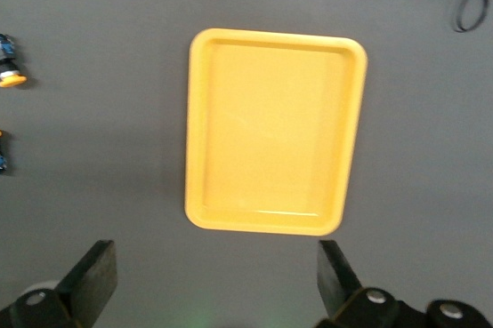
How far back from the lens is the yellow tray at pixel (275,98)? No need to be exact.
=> 0.56 m.
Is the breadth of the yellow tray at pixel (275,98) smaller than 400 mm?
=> Yep.
